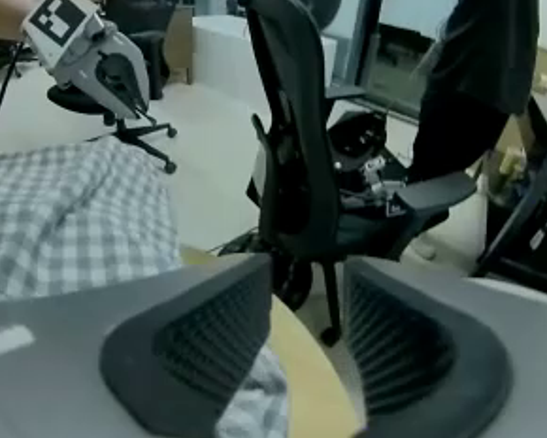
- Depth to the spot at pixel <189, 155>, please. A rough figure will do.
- The depth is 177 centimeters.
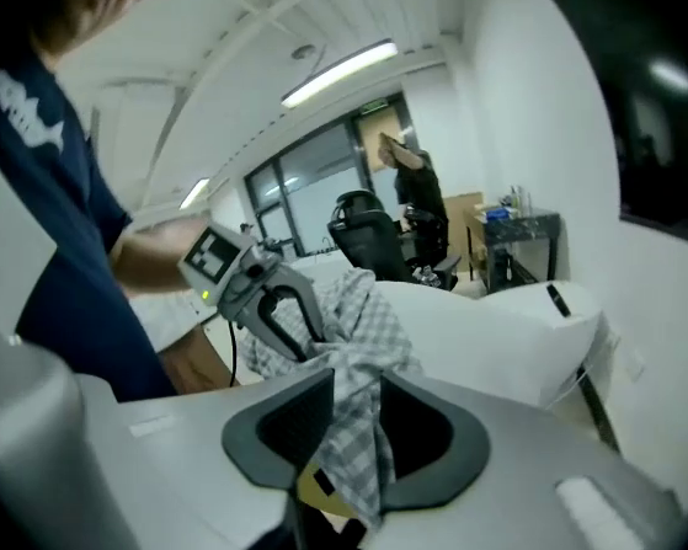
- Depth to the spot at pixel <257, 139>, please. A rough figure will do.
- The depth is 271 centimeters.
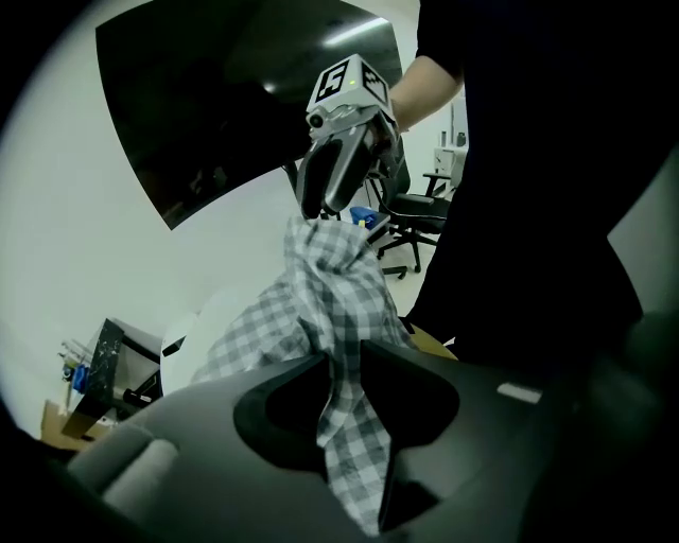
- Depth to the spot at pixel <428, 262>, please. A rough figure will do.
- The depth is 131 centimeters.
